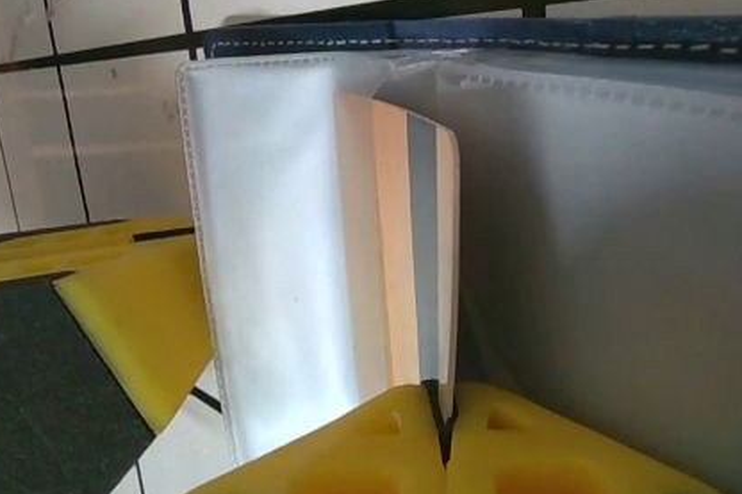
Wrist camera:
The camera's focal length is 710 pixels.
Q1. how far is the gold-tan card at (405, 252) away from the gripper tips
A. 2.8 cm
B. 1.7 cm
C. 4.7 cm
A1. A

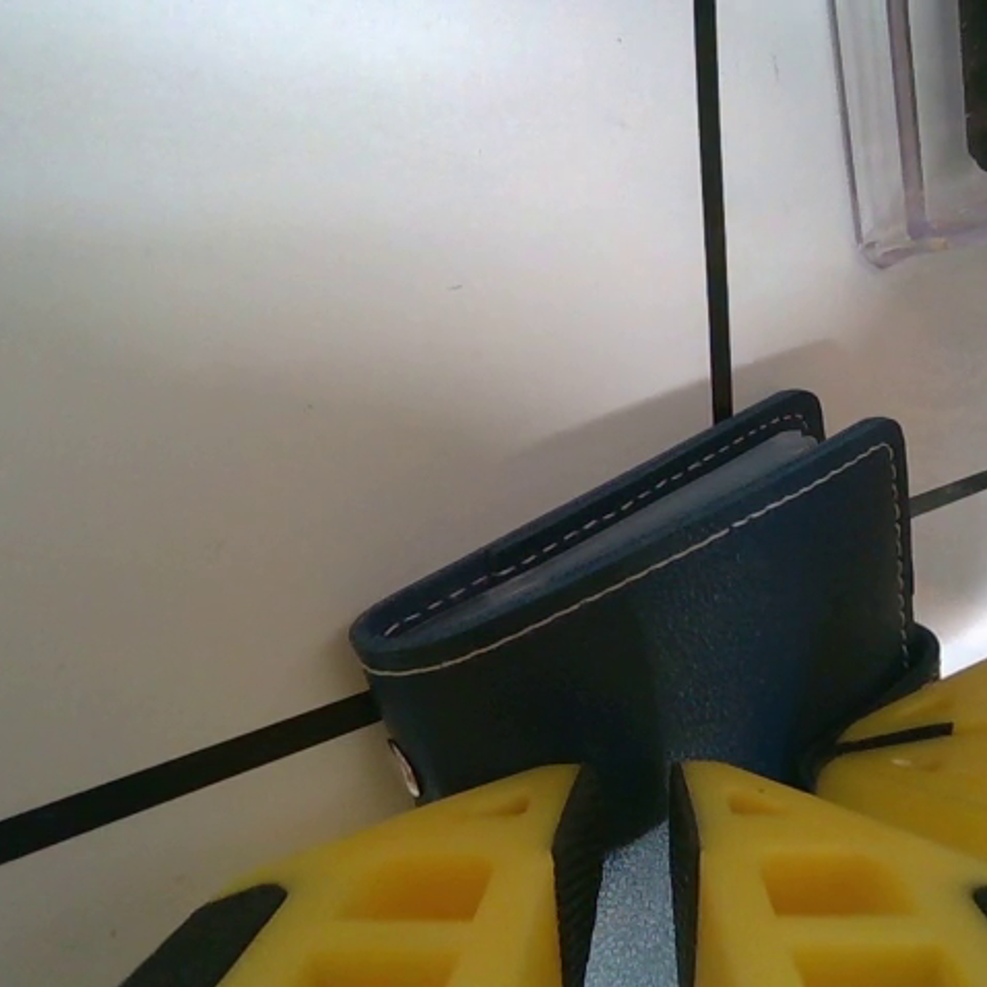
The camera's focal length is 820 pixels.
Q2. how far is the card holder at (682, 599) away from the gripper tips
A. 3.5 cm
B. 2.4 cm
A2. B

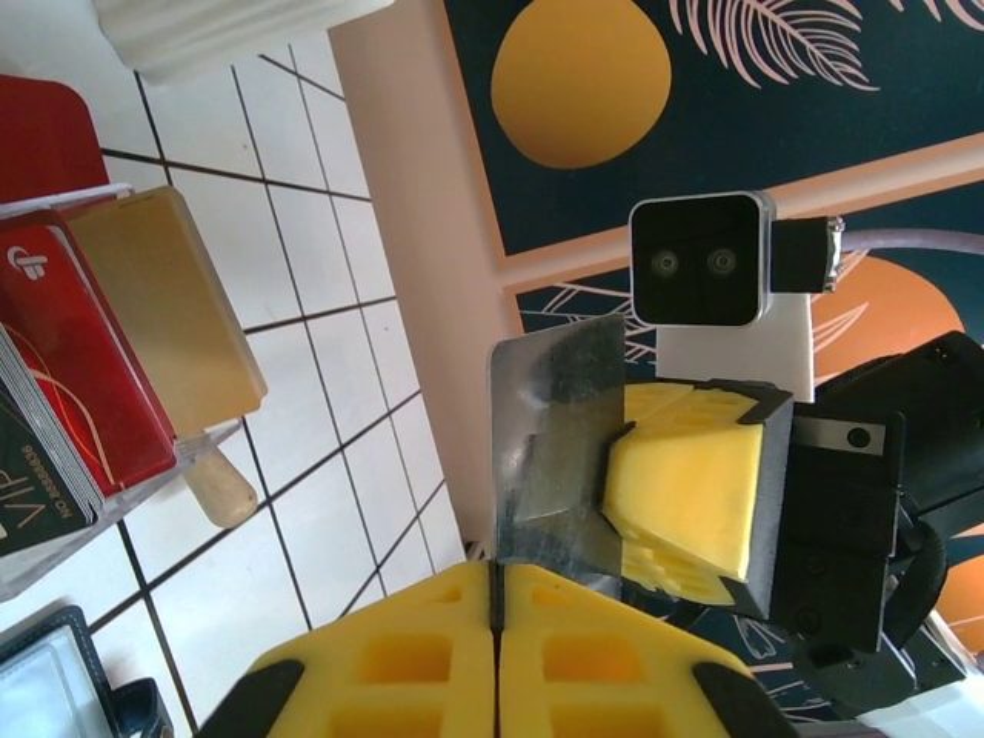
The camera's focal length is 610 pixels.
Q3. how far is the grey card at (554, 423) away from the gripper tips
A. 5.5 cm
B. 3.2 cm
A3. B

